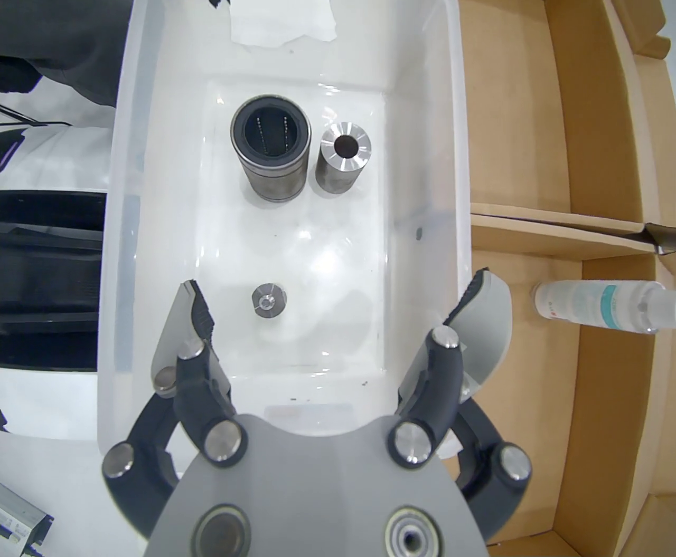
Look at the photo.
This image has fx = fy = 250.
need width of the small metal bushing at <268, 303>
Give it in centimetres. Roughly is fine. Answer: 2 centimetres
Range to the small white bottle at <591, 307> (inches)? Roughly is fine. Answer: 7 inches
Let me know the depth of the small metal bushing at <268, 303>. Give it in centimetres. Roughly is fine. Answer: 17 centimetres
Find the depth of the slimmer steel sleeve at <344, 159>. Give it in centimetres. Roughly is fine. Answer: 18 centimetres
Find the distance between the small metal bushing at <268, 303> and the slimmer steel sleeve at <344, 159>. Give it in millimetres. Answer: 116 millimetres
